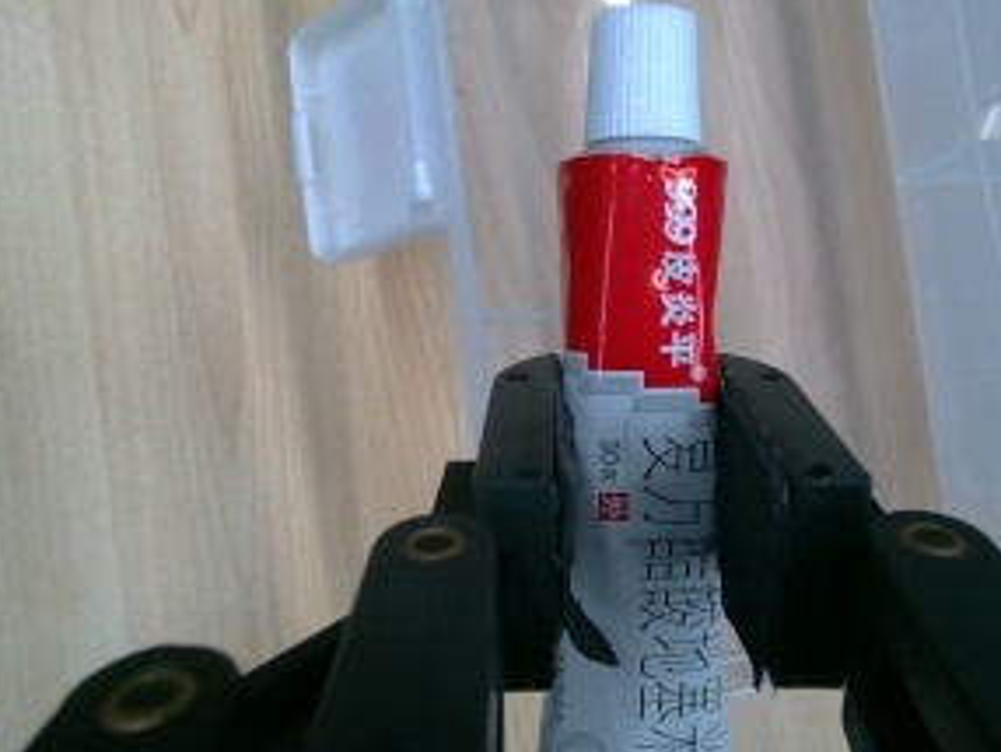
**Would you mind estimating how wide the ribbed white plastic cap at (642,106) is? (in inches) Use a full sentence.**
The ribbed white plastic cap at (642,106) is approximately 0.5 in in width.

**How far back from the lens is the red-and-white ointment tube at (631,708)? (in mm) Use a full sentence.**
In camera coordinates, the red-and-white ointment tube at (631,708) has a depth of 94 mm.

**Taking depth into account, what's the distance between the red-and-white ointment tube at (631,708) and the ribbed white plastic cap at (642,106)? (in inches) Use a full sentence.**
Measured point to point, the red-and-white ointment tube at (631,708) and the ribbed white plastic cap at (642,106) are 2.9 in apart.

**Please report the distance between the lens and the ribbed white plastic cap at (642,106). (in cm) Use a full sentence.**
In camera coordinates, the ribbed white plastic cap at (642,106) has a depth of 9.3 cm.

